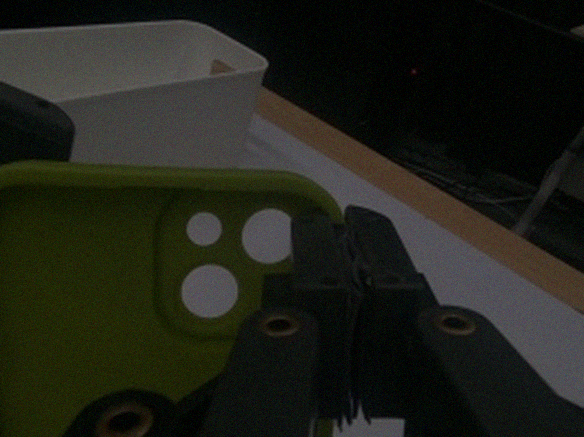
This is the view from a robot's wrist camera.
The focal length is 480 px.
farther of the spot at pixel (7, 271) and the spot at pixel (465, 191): spot at pixel (465, 191)
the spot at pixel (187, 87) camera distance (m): 0.31
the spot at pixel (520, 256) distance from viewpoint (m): 0.45
